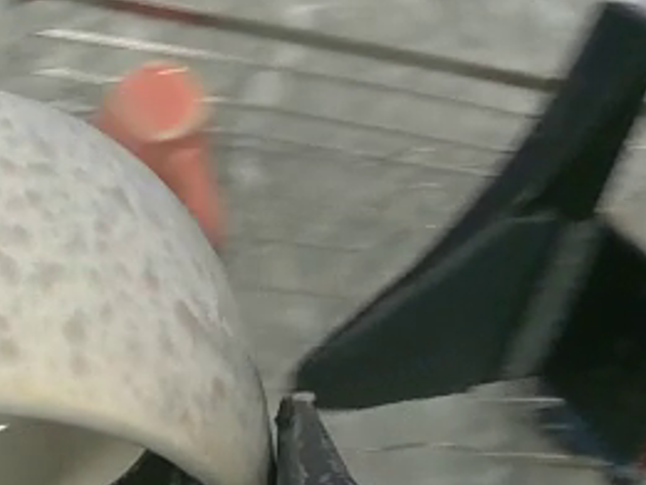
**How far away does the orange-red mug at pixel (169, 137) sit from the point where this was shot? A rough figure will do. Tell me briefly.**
The distance between the lens and the orange-red mug at pixel (169, 137) is 47 cm.

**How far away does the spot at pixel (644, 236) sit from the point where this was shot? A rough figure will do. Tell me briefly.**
The distance between the lens and the spot at pixel (644, 236) is 69 cm.

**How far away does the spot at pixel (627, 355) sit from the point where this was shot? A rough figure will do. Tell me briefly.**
The distance between the lens and the spot at pixel (627, 355) is 24 cm.

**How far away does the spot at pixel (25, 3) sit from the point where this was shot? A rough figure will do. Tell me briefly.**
The distance between the lens and the spot at pixel (25, 3) is 62 cm.

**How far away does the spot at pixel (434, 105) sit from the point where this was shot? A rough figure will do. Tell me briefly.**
The distance between the lens and the spot at pixel (434, 105) is 68 cm.

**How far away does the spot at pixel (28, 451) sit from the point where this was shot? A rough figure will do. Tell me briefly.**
The distance between the lens and the spot at pixel (28, 451) is 16 cm.

